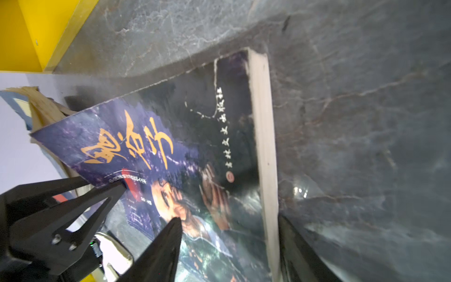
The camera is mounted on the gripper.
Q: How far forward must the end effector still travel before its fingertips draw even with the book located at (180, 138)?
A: 28 millimetres.
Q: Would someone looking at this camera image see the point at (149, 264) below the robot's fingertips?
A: Yes.
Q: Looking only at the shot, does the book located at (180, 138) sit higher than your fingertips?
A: Yes.
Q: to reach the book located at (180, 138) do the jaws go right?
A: No.
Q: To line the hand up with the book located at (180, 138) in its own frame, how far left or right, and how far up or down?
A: Left 28 millimetres and up 41 millimetres.
